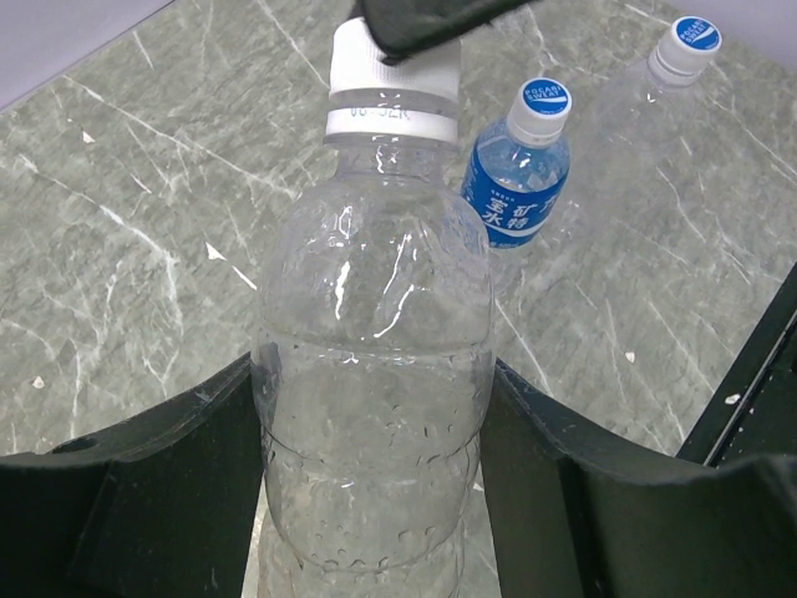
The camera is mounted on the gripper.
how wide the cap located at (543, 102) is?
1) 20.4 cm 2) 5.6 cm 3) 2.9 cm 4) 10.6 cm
3)
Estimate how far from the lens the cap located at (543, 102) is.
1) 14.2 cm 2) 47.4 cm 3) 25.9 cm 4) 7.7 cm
3)
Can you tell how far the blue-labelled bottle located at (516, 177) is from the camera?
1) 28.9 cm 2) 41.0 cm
1)
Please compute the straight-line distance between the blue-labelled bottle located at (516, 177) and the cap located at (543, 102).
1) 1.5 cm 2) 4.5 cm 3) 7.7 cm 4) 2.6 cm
2)
